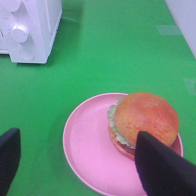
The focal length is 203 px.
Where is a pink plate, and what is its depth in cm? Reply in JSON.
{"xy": [88, 147], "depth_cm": 38.2}
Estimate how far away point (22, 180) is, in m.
0.35
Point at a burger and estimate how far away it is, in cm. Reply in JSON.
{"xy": [144, 118], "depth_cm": 30.3}
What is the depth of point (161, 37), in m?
0.62
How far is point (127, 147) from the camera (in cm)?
34.6
